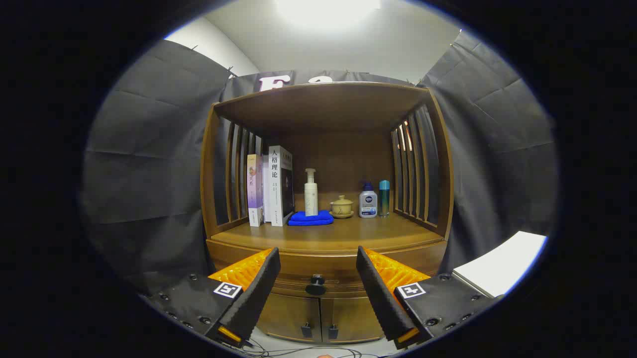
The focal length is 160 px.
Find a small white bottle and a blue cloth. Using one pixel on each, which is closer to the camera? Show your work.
Small white bottle: at (368, 198), depth ≈ 52.4 cm
Blue cloth: at (299, 220), depth ≈ 46.1 cm
Comparison: 46.1 < 52.4
Answer: blue cloth
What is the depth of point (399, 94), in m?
0.309
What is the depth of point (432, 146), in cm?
101.2
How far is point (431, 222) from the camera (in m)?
0.349
